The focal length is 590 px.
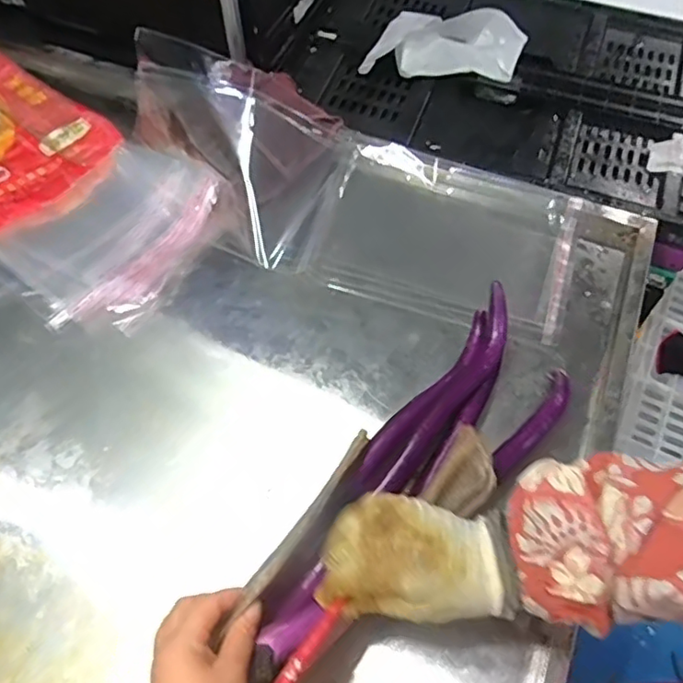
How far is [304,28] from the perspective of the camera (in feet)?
2.816

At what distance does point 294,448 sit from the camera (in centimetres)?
57.7

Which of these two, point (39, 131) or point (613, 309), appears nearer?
point (613, 309)

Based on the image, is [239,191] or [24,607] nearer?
[24,607]

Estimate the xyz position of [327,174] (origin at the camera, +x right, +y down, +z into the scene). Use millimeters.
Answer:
(-17, -201, 727)

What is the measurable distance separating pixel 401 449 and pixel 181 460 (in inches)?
8.56

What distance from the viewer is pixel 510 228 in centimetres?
69.0

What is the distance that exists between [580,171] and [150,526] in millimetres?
664

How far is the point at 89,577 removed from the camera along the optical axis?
50.5cm

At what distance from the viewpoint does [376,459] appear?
0.502 metres

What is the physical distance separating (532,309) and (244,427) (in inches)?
13.25

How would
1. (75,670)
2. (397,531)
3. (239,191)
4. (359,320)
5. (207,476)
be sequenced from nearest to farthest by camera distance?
(397,531)
(75,670)
(207,476)
(359,320)
(239,191)

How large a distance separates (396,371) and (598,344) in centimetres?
22.1

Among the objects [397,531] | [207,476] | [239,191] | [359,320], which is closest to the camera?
[397,531]

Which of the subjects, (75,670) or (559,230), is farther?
(559,230)

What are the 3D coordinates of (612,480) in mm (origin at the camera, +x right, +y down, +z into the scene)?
(172, 89, 361)

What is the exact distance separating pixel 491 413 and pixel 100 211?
1.631ft

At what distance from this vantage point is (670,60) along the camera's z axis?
0.858 metres

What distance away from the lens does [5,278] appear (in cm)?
66.4

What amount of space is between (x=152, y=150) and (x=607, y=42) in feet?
2.181

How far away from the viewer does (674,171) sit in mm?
751

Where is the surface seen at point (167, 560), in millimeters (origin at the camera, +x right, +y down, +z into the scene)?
(-155, 196, 519)

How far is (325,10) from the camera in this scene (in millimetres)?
879
